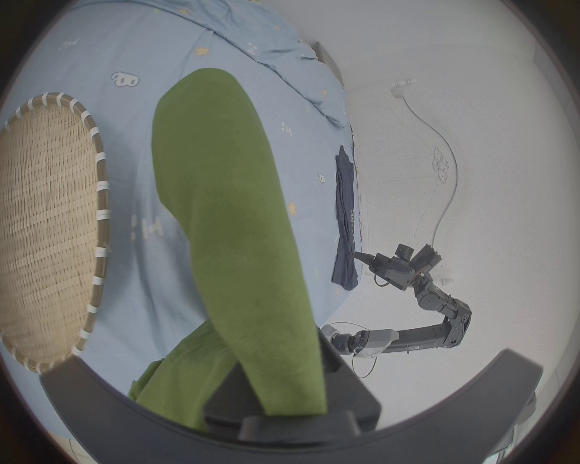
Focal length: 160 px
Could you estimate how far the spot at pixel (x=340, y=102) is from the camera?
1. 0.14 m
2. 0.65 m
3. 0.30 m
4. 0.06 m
2

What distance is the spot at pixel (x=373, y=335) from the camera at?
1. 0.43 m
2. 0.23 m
1

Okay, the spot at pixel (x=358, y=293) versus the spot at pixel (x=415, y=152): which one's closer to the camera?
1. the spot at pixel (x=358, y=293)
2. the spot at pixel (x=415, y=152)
2

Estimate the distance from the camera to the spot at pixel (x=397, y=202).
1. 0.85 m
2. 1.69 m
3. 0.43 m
1

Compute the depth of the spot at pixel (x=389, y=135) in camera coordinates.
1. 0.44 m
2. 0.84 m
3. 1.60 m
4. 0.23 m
2

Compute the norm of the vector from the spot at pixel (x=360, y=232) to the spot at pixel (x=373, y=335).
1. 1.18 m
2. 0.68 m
2

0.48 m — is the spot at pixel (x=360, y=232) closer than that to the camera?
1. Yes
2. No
2

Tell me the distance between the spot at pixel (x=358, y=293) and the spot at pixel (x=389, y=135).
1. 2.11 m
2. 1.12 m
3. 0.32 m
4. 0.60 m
2

